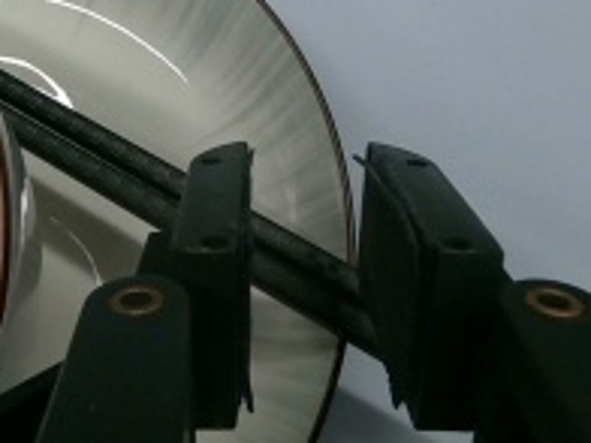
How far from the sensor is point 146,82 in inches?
6.20

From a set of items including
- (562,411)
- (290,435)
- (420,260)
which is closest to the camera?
(562,411)

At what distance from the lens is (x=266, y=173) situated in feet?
0.49

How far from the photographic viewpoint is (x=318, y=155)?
14.3 centimetres

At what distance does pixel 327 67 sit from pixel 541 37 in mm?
64

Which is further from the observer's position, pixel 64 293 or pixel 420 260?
pixel 64 293

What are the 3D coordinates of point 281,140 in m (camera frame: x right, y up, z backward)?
(-0.003, 0.018, -0.147)

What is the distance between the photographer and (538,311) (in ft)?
0.24

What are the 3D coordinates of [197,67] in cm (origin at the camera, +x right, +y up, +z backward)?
(-2.4, 3.7, -15.5)

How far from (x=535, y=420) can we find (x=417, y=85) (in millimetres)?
130

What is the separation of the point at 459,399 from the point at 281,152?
77 millimetres

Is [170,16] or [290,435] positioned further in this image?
[170,16]

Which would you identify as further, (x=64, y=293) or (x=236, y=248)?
(x=64, y=293)

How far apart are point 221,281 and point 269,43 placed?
83mm

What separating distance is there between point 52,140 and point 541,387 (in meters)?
0.10

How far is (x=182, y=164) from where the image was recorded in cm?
15.4

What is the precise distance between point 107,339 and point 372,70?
0.434ft

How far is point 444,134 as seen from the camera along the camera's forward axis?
178 millimetres

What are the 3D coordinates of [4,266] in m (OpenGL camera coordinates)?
(-0.041, -0.006, -0.089)

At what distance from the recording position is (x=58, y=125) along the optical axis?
0.13 meters

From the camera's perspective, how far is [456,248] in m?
0.08

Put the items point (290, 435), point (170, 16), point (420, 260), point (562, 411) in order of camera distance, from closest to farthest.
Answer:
point (562, 411), point (420, 260), point (290, 435), point (170, 16)

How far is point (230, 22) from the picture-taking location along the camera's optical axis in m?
0.15
